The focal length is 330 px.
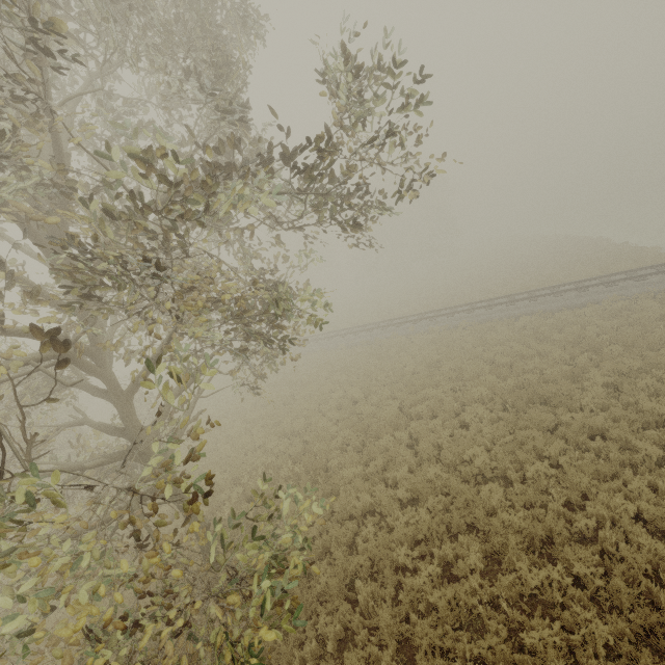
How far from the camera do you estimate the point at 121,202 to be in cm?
788

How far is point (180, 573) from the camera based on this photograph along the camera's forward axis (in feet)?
10.3

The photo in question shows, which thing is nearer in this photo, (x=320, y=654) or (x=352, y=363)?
(x=320, y=654)

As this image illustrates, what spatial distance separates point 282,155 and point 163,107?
3.43 m

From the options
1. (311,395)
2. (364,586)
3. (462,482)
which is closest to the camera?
(364,586)

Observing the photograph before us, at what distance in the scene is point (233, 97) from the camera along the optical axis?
6.84m

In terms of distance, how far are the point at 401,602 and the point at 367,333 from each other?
19.8 metres

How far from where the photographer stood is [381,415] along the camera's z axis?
13367mm

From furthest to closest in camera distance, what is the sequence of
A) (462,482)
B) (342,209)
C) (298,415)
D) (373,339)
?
(373,339) → (298,415) → (462,482) → (342,209)

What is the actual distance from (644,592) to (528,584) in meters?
1.65

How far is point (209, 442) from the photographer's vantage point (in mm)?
16312

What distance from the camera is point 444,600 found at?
5.89 m

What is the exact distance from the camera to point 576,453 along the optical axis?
8.41 meters

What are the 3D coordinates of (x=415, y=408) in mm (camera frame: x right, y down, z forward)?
(3226, 2982, 12984)

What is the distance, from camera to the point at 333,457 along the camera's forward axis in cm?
1189

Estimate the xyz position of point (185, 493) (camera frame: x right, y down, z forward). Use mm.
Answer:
(-1444, 1577, 3266)

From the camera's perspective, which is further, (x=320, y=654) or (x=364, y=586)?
(x=364, y=586)

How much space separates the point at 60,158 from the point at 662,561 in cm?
1233

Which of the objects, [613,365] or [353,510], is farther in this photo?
[613,365]

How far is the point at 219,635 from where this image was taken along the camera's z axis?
13.9 ft

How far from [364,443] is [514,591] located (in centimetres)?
680
